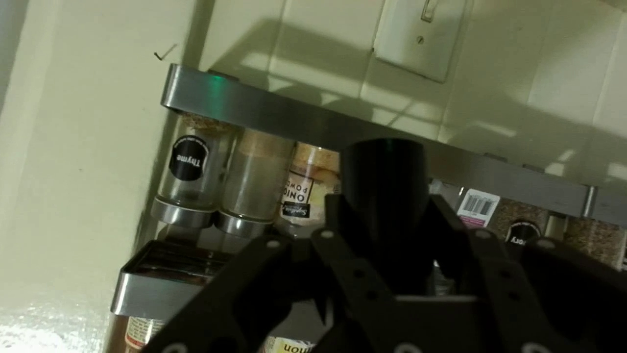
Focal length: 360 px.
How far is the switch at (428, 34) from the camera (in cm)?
33.8
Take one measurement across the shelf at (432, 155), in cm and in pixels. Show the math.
Actual span ≈ 30.2 cm
Opposite edges: (165, 83), (585, 197)
Span in the image = √((585 − 165)² + (197 − 83)²) = 435 px
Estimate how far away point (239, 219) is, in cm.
25.5
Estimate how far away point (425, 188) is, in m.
0.146
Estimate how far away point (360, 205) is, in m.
0.141
